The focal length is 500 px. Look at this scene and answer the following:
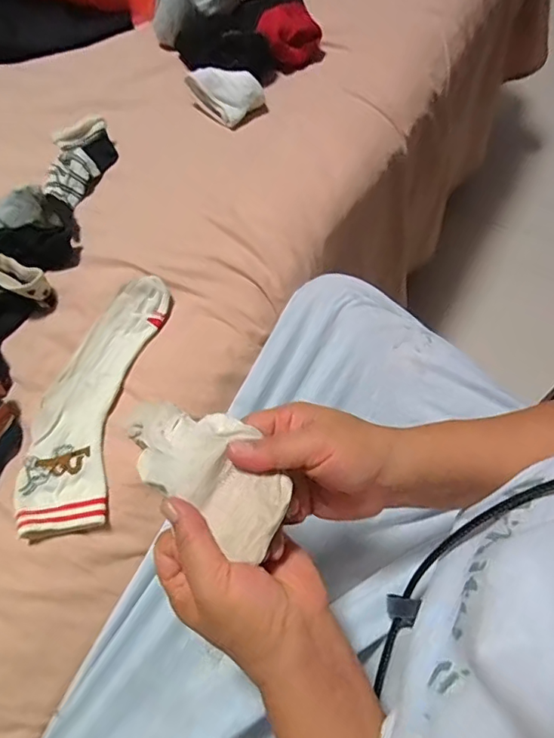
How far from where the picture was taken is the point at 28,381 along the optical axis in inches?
20.23

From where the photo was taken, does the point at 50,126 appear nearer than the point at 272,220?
No

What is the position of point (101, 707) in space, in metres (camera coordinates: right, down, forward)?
(-0.145, 0.281, 0.411)

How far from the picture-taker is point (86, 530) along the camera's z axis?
439 millimetres

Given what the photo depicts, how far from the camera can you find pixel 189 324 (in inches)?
20.27

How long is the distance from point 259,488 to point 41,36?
788 mm

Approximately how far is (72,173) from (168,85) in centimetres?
19.3

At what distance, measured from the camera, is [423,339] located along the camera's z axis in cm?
50.4

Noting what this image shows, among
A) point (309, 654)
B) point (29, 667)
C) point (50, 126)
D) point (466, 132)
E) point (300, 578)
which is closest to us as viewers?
point (309, 654)

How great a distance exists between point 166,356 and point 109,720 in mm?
314

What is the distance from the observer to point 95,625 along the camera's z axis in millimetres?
428

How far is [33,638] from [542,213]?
142.5 centimetres

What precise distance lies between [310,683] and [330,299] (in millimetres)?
351

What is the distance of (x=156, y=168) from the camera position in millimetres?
606

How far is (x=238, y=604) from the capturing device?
262 millimetres

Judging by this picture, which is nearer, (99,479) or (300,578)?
(300,578)

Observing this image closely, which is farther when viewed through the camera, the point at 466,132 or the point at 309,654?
the point at 466,132

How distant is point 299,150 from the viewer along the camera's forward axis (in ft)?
1.933

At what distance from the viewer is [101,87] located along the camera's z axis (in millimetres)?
688

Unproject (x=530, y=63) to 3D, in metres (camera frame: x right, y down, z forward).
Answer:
(0.517, -0.622, 1.009)

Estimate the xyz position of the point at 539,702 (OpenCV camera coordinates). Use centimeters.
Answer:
(10.6, 13.5, 20.0)

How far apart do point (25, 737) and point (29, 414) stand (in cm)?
27.5

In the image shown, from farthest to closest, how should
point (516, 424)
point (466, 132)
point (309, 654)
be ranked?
1. point (466, 132)
2. point (516, 424)
3. point (309, 654)
